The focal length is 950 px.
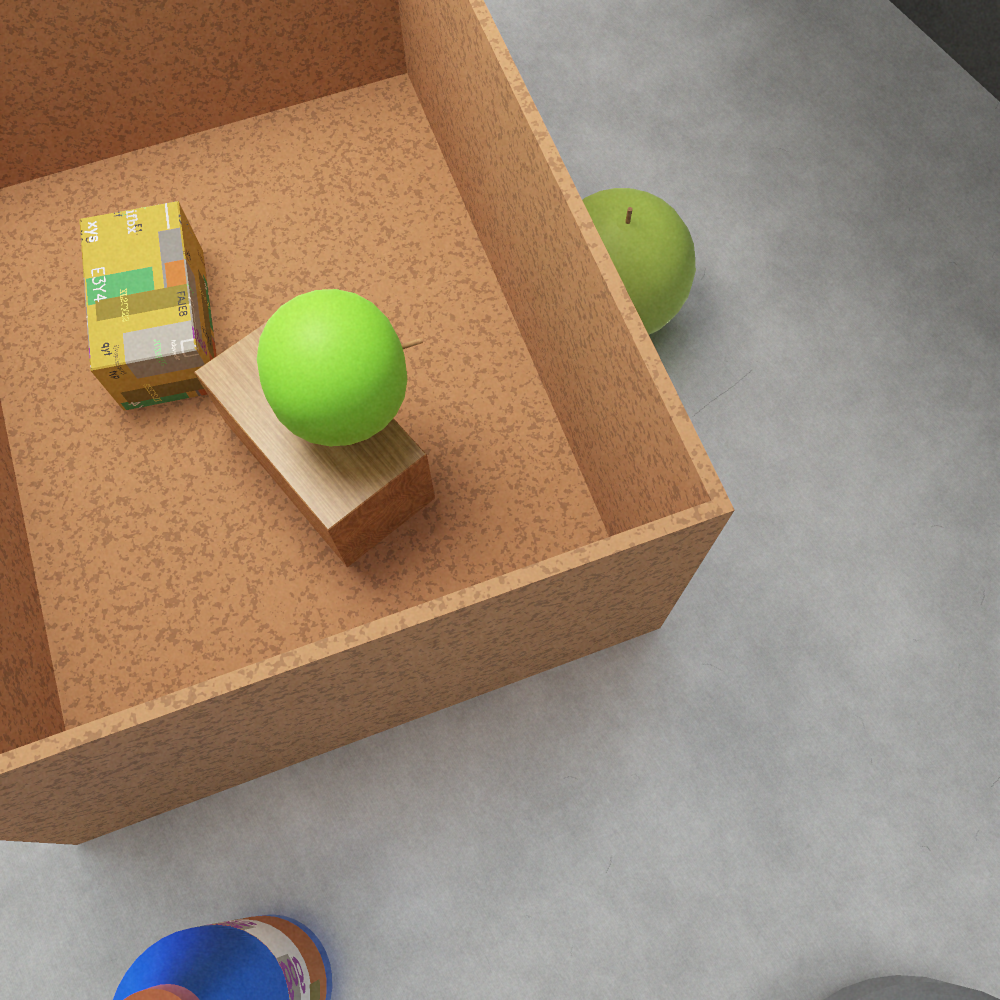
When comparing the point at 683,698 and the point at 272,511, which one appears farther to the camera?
the point at 272,511

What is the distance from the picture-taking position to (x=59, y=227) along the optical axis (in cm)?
57.3

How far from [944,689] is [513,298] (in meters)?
0.303

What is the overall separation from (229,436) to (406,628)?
0.830 ft

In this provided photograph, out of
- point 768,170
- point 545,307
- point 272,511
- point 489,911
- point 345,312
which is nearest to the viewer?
point 345,312

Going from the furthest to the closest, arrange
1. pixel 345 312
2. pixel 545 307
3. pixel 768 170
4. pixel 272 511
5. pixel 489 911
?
1. pixel 768 170
2. pixel 272 511
3. pixel 545 307
4. pixel 489 911
5. pixel 345 312

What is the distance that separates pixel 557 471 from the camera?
0.512 metres

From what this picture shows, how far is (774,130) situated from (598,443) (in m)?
0.284

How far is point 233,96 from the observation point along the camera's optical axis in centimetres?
58.4

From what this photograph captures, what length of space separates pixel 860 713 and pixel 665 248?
9.93 inches

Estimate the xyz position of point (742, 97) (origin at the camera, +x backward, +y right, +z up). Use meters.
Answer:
(-0.610, 0.156, 0.259)

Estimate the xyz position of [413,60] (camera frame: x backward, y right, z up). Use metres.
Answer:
(-0.580, -0.053, 0.269)

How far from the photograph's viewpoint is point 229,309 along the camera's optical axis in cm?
55.1

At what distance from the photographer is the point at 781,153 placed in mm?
593

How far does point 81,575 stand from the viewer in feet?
1.616

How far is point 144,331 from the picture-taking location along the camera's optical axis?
49.2 centimetres

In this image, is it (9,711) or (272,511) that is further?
(272,511)

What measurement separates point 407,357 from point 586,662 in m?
0.199

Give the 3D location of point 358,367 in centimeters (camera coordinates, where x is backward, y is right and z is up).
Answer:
(-39.9, -6.0, 5.6)

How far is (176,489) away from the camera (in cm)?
51.0

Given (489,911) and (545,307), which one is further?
(545,307)

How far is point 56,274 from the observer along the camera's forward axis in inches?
22.07

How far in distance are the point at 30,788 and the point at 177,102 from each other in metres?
0.423
